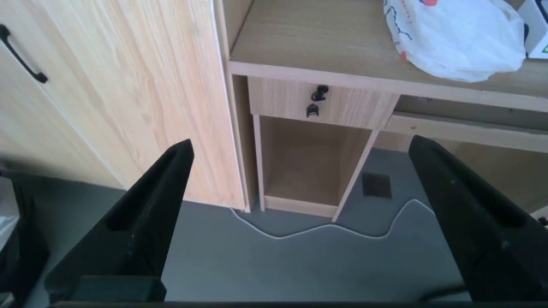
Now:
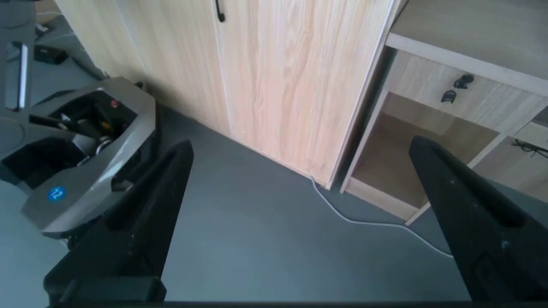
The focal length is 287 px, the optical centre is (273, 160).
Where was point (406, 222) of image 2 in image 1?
[332, 219]
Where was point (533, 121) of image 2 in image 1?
[393, 113]
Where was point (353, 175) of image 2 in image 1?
[266, 194]
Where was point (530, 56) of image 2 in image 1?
[370, 55]
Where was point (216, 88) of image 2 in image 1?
[82, 149]
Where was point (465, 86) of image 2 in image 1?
[323, 97]
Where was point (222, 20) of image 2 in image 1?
[43, 80]
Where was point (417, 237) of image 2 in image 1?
[346, 230]
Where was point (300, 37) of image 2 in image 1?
[140, 82]
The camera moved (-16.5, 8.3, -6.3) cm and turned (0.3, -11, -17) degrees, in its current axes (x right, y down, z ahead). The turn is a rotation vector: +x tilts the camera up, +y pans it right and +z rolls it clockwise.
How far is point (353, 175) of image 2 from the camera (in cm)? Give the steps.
Match in image 1: (266, 194)
Lens distortion: small
With the camera's turn undone = (266, 194) rotated by (-0.3, 11, 17) degrees = (311, 200)
Disparity in x = 311 − 353 = -42 px
Pixels from centre = 311 − 273 = 38 px
Depth = (focal length × move right − pixels from centre × move ahead) / disparity = (287 × (-16.5) − 38 × (-6.3)) / (-42) = (-4735.5 − (-239.4)) / (-42) = -4496.1 / (-42) = 107.1 cm
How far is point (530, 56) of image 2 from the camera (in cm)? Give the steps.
Match in image 1: (370, 55)
Lens distortion: small
With the camera's turn undone = (370, 55) rotated by (-0.3, 11, 17) degrees = (466, 91)
Disparity in x = 466 − 530 = -64 px
Pixels from centre = 466 − 273 = 193 px
Depth = (focal length × move right − pixels from centre × move ahead) / disparity = (287 × (-16.5) − 193 × (-6.3)) / (-64) = (-4735.5 − (-1215.9)) / (-64) = -3519.6 / (-64) = 55.0 cm
